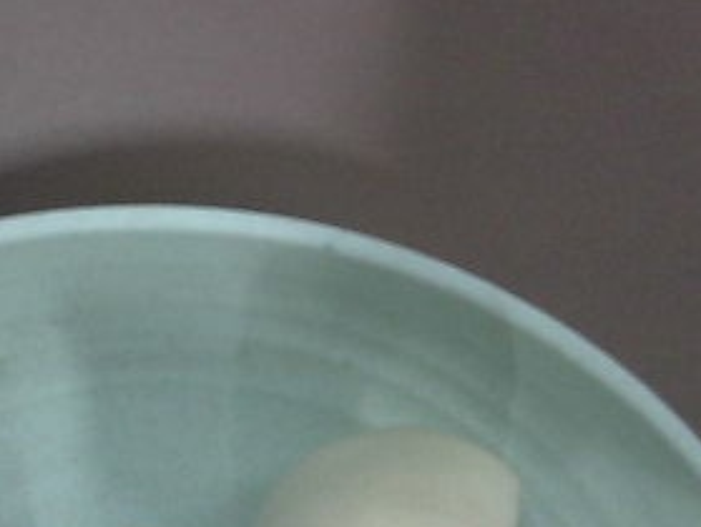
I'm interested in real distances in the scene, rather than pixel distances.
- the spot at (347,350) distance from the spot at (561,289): 35 mm
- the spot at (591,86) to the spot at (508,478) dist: 60 mm
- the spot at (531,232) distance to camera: 178 mm
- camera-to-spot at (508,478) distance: 176 mm
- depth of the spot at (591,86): 174 mm
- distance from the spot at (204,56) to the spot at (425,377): 57 mm
